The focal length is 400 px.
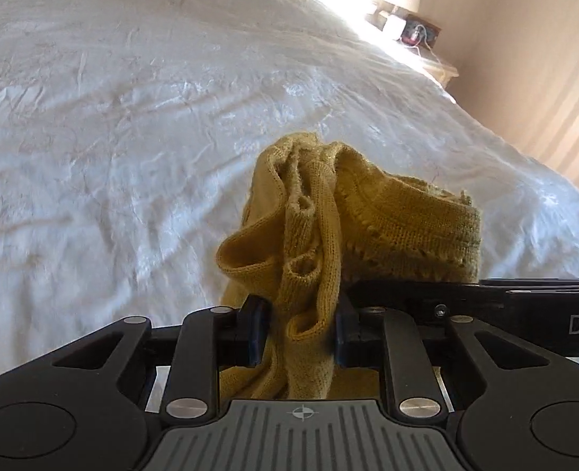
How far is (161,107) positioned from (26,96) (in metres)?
0.230

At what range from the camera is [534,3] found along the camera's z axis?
3.925 feet

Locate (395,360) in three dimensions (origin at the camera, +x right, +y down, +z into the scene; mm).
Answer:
(22, 26, 76)

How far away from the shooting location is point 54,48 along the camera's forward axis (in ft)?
1.980

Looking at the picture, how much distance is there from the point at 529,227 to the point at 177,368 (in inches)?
25.18

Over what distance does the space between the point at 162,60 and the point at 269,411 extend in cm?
77.7

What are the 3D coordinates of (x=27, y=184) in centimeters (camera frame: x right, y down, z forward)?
(-31.1, -5.3, 38.6)

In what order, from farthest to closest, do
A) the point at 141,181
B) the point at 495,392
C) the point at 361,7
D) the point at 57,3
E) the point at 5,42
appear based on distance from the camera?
1. the point at 361,7
2. the point at 57,3
3. the point at 5,42
4. the point at 141,181
5. the point at 495,392

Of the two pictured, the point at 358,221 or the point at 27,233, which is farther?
the point at 27,233

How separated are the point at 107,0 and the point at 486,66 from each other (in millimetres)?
1556

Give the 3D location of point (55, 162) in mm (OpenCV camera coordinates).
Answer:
(-295, -85, 424)

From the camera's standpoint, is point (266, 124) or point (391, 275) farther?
point (266, 124)

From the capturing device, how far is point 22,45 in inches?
22.63

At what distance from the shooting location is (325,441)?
0.056 metres

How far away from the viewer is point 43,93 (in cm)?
50.3

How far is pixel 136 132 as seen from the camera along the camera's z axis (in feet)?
1.684

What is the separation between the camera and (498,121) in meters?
1.474

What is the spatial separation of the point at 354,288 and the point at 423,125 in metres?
0.791

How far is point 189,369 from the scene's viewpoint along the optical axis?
0.075 meters

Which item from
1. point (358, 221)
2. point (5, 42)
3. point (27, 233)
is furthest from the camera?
point (5, 42)

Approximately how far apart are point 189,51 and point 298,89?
253 millimetres

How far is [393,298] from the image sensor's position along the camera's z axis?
12.2 centimetres

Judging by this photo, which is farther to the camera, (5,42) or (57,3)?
(57,3)
